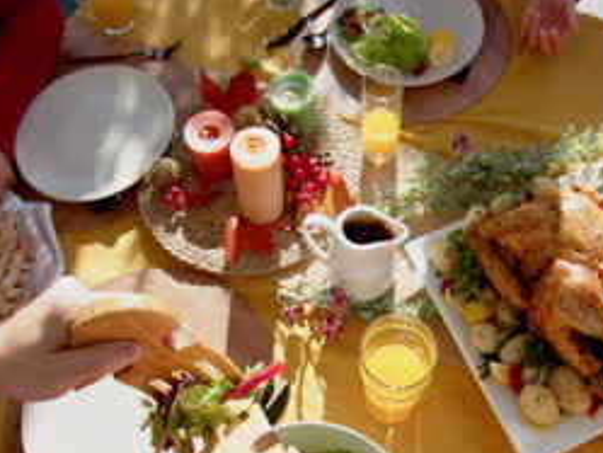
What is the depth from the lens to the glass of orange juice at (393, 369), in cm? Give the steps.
Opposite edges: (397, 314), (397, 423)
Physical size parallel to the image plane ≈ 19.3 cm
Size in the image = 423 - 314 = 109 px
Focal length ≈ 690 px
Depth = focal length · physical size / size in the image = 690 · 19.3 / 109 = 122.2 cm
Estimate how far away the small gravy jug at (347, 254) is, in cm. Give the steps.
Opposite edges: (298, 229), (408, 229)
Physical size parallel to the image plane ≈ 19.5 cm
Size in the image = 408 - 298 = 110 px
Depth = focal length · physical size / size in the image = 690 · 19.5 / 110 = 122.3 cm
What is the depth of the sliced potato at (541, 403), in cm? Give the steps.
Opposite edges: (518, 406), (559, 406)
Physical size parallel to the image plane ≈ 6.8 cm
Size in the image = 559 - 518 = 41 px
Depth = focal length · physical size / size in the image = 690 · 6.8 / 41 = 114.4 cm
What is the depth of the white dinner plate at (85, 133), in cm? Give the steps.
Opposite edges: (16, 133), (174, 133)
Physical size parallel to the image plane ≈ 34.5 cm
Size in the image = 174 - 16 = 158 px
Depth = focal length · physical size / size in the image = 690 · 34.5 / 158 = 150.7 cm
